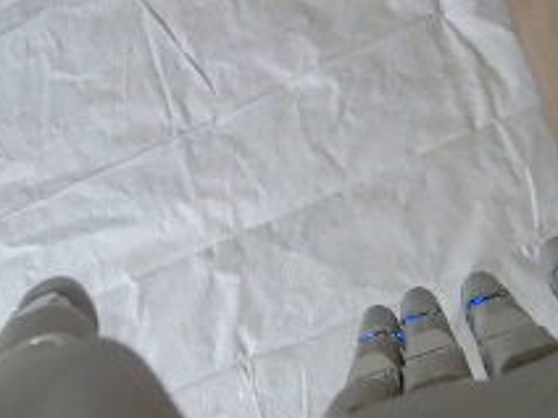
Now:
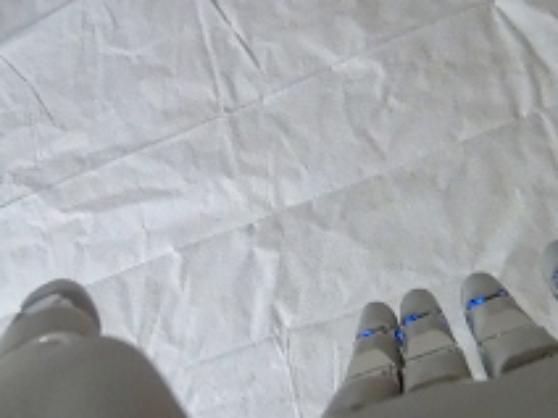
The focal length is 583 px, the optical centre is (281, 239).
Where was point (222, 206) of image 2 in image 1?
[179, 231]
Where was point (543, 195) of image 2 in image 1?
[503, 205]
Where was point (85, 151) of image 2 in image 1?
[33, 181]
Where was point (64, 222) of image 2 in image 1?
[12, 256]
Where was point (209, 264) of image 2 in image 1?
[168, 292]
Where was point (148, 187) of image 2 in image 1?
[101, 216]
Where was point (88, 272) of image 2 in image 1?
hidden
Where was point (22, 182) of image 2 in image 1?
out of view
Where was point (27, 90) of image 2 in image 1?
out of view
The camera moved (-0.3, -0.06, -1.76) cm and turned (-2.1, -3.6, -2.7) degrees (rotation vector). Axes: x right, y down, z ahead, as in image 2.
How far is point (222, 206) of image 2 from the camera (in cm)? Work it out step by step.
In image 1: (179, 231)
Lens distortion: small
Corrected for the turn = (179, 231) rotated by (2.1, 3.6, 2.7) degrees = (217, 206)
Parallax in x = 217 - 222 = -5 px, too small to triangulate
Depth: about 63.7 cm
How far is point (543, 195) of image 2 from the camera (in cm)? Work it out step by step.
In image 1: (503, 205)
Lens distortion: small
Corrected for the turn = (503, 205) rotated by (2.1, 3.6, 2.7) degrees = (549, 194)
Parallax in x = 549 - 543 = 6 px, too small to triangulate
Depth: about 54.4 cm
